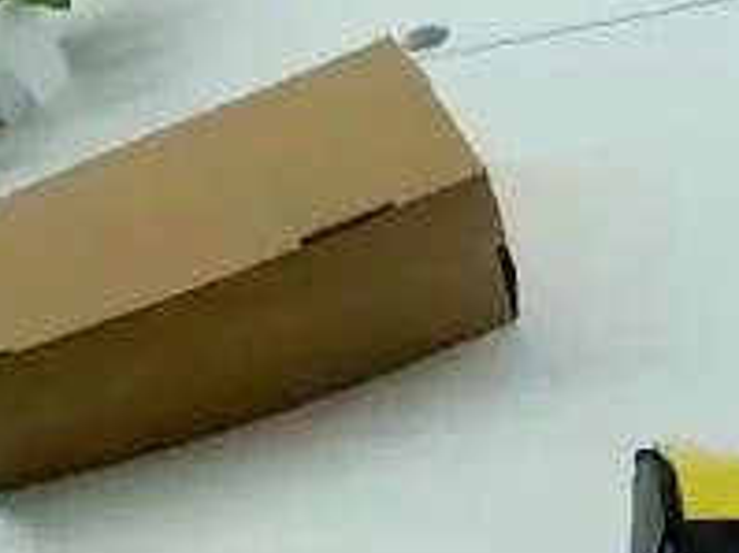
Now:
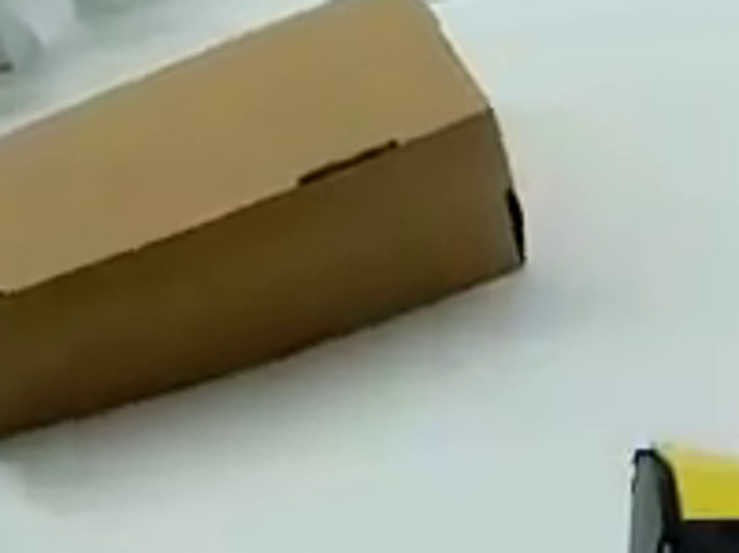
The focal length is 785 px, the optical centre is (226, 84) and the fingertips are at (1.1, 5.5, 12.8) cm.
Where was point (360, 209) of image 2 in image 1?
[359, 269]
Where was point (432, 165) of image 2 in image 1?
[428, 224]
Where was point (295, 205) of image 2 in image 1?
[297, 265]
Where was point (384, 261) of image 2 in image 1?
[384, 317]
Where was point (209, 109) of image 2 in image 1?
[210, 172]
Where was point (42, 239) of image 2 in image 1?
[46, 298]
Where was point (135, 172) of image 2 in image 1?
[139, 234]
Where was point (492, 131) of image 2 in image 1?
[486, 191]
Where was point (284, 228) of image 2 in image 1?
[286, 287]
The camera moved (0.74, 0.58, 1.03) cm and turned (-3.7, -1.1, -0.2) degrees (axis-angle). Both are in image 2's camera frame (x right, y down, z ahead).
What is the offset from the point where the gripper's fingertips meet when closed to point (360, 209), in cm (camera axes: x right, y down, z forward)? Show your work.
In image 1: (359, 269)
Lens distortion: too large to triangulate
Depth ≈ 30.6 cm
Right of the camera = (x − centre x) × depth / focal length = (360 − 226) × 30.6 / 785 = 5.2 cm
Down from the camera = (y − centre y) × depth / focal length = (209 − 84) × 30.6 / 785 = 4.9 cm
Offset = (right, down, depth) − fingertips = (5.2, 4.9, 30.6) − (1.1, 5.5, 12.8) = (4.1, -0.6, 17.8) cm
Between the fingers? no
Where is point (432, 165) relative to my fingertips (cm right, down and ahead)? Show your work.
In image 1: (428, 224)
Lens distortion: too large to triangulate
Depth ≈ 29.7 cm
Right of the camera ≈ 8.0 cm
Down from the camera ≈ 3.2 cm
Offset = (right, down, depth) − fingertips = (8.0, 3.2, 29.7) − (1.1, 5.5, 12.8) = (6.9, -2.3, 16.9) cm
Between the fingers? no
